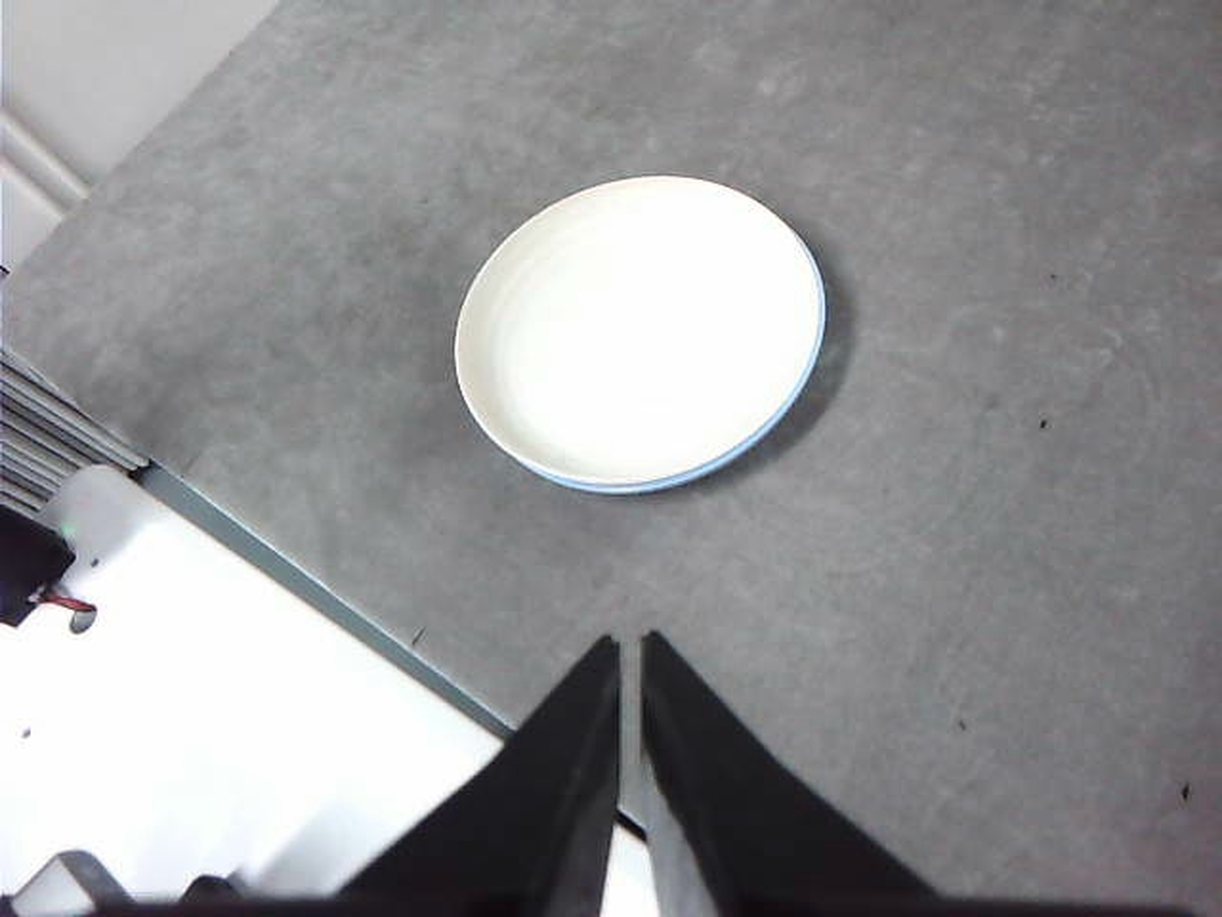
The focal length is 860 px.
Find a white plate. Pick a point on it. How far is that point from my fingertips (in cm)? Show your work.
Where the fingertips would meet: pixel (633, 662), depth ≈ 12.3 cm
White plate: pixel (638, 335), depth ≈ 49.2 cm
Ahead = object depth − fingertip depth = 49.2 − 12.3 = 36.9 cm
Right of the fingertips ≈ 0.6 cm
Down from the fingertips ≈ -9.9 cm
Distance = √(ahead² + right² + down²) = √(36.9² + 0.6² + (-9.9)²) = 38.2 cm
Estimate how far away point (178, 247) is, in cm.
66.6
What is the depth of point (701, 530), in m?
0.436
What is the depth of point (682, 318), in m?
0.488
